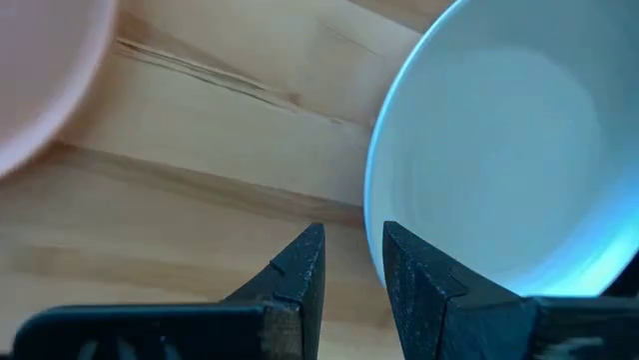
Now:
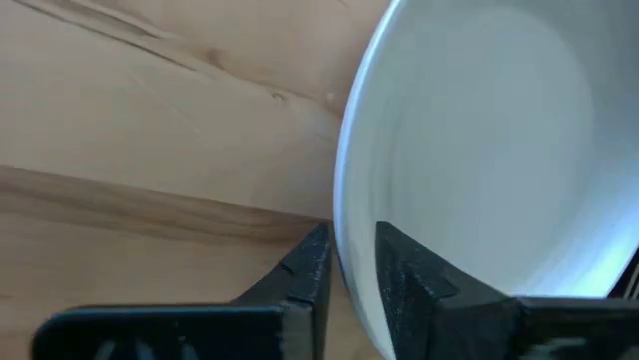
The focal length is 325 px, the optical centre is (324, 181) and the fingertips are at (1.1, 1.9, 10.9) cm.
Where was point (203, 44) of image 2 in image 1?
[289, 91]
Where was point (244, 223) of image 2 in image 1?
[308, 207]
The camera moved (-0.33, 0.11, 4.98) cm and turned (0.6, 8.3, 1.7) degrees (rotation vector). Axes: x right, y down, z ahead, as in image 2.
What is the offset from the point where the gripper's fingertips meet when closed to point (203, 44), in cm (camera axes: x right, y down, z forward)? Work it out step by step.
Match in image 1: (289, 91)
Lens distortion: small
Corrected for the turn = (289, 91) rotated by (-0.6, -8.3, -1.7) degrees = (238, 94)
Disparity in y = 94 - 44 = 50 px
Pixels from centre = 94 - 181 = -87 px
Depth = (focal length * move down - pixels from centre * move ahead) / disparity = (325 * 0.11 - (-87) * 4.98) / 50 = (35.75 - (-433.26)) / 50 = 469.01 / 50 = 9.4 cm
Right of the camera = (x - centre x) * depth / focal length = (203 - 324) * 9.4 / 325 = -3.5 cm
Down from the camera = (y - centre y) * depth / focal length = (44 - 181) * 9.4 / 325 = -4.0 cm
From the fingertips = (right, down, depth) - fingertips = (-3.5, -4.0, 9.4) - (1.1, 1.9, 10.9) = (-4.6, -5.9, -1.5) cm
Between the fingers? no
